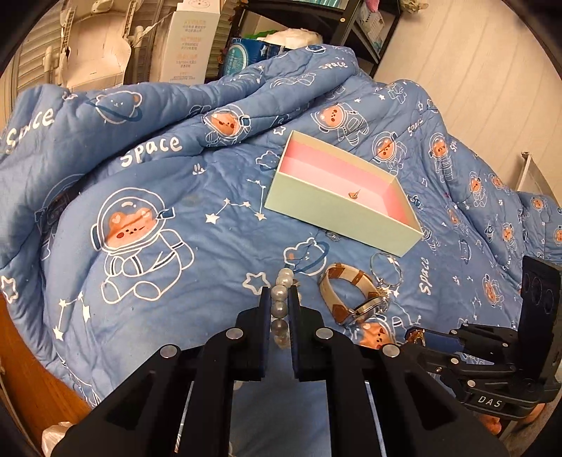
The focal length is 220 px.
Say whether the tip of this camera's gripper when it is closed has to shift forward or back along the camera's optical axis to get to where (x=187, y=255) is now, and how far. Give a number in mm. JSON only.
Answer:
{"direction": "forward", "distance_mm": 27}

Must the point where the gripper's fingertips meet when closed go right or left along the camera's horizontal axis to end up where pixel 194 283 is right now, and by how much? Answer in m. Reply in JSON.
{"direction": "left", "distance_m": 0.062}

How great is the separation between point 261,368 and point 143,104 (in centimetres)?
25.2

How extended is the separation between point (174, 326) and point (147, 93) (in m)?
0.231

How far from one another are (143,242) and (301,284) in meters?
0.138

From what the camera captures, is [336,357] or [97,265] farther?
[97,265]

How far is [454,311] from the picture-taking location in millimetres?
226

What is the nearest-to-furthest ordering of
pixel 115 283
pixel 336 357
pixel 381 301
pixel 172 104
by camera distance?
pixel 336 357, pixel 115 283, pixel 381 301, pixel 172 104

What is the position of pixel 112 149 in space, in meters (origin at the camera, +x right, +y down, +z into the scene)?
(-0.171, -0.089, 0.156)

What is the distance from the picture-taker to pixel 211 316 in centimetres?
13.6

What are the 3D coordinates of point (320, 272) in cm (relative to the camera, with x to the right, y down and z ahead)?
(3.9, 3.4, 20.3)

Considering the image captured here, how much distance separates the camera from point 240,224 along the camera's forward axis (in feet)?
0.673

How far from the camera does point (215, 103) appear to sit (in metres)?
0.262

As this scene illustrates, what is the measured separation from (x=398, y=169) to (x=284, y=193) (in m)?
0.343

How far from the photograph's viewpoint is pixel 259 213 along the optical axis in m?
0.228

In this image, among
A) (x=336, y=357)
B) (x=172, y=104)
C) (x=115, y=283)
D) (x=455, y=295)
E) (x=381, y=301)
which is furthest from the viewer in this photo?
(x=455, y=295)

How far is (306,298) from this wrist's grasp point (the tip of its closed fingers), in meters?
0.055

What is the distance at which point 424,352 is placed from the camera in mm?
116

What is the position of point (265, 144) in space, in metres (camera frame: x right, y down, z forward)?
(-0.025, -0.156, 0.340)

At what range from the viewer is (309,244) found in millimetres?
225

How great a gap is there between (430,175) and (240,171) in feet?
1.620

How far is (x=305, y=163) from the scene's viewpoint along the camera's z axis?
34.4 cm

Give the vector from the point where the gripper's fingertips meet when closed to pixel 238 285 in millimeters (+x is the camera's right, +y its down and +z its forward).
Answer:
(-32, 3, 32)

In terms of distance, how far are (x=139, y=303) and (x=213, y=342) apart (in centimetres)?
8.2

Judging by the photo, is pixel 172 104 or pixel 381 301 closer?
pixel 381 301

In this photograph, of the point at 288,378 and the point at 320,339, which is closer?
the point at 320,339

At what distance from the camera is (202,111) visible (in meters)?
0.256
